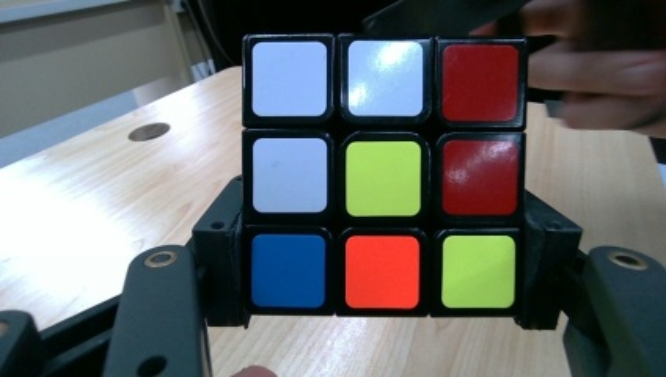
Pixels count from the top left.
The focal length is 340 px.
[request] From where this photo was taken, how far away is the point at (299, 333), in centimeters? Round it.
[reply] ~19 centimeters
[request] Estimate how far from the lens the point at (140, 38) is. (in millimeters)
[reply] ~1571 millimeters
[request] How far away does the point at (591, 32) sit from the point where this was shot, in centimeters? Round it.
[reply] ~15 centimeters
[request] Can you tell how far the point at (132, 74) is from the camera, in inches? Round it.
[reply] ~62 inches
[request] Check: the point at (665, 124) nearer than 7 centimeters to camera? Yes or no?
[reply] no
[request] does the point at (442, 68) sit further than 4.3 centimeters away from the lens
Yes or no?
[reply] yes
